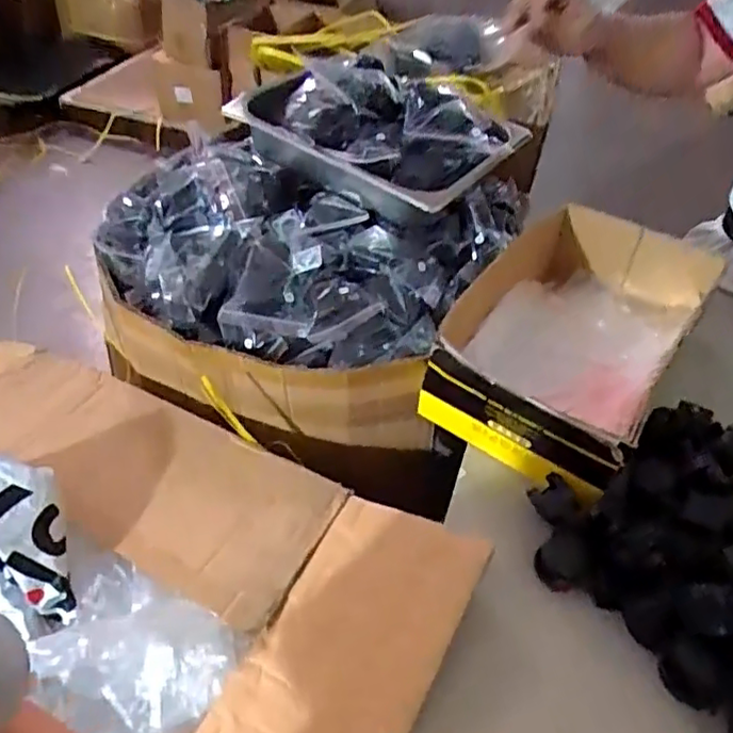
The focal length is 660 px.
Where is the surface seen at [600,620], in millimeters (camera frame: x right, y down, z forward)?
(199, 217, 561)

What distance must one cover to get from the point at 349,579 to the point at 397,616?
2.44 inches

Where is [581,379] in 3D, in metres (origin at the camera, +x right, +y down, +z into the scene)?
(0.229, 0.014, 0.703)

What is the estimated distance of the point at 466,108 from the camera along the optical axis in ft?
2.762

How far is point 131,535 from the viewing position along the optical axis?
2.165ft

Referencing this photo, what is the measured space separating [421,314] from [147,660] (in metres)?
0.442

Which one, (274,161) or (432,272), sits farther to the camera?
(274,161)

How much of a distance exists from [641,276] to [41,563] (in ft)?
2.460

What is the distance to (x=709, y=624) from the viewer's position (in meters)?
0.492

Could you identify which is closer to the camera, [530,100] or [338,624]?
[338,624]

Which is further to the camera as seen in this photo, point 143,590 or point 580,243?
point 580,243

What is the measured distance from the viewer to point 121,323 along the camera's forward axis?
2.622 ft

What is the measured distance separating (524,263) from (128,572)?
557mm

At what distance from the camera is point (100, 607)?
1.993 feet

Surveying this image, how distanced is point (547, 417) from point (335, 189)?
0.410 metres

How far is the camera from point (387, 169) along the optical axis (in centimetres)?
78.8

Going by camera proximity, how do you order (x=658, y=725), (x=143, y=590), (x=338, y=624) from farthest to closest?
(x=143, y=590), (x=338, y=624), (x=658, y=725)

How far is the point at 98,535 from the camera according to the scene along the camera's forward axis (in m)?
0.675

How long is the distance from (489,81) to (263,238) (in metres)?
0.626

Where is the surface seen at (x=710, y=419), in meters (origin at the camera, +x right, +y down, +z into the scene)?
(0.348, 0.053, 0.666)

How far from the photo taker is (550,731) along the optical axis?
462mm

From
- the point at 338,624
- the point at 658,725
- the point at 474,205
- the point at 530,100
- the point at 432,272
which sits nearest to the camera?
the point at 658,725

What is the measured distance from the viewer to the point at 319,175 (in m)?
0.827
